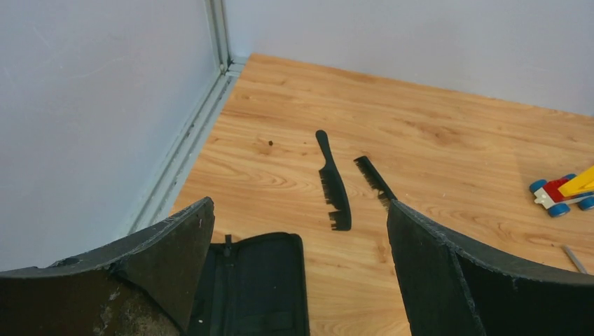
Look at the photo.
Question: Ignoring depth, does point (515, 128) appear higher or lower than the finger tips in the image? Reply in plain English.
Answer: Point (515, 128) is higher in the image.

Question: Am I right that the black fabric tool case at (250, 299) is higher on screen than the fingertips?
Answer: No.

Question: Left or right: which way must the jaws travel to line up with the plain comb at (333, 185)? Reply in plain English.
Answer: Hmm, right.

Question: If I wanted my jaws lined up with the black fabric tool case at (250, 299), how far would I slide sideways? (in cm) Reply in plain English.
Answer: Maybe 6.3 cm left.

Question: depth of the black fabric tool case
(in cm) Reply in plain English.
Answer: The black fabric tool case sits about 37.0 cm away.

